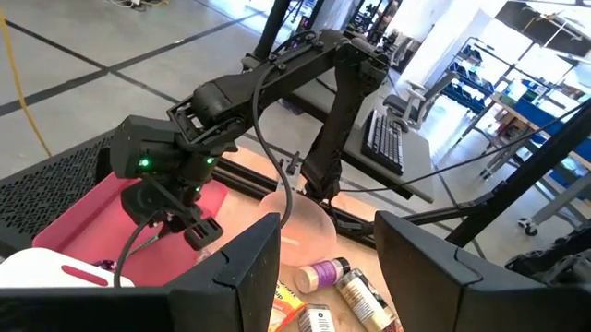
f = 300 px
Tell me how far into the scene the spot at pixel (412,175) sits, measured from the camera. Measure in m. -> 1.02
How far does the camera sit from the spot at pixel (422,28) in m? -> 4.54
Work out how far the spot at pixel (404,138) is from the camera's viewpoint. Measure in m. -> 1.29
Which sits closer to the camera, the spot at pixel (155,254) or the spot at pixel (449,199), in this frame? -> spot at pixel (155,254)
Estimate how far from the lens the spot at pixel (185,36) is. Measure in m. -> 3.66
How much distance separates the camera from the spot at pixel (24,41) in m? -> 2.21
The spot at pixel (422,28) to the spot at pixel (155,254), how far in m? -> 5.12
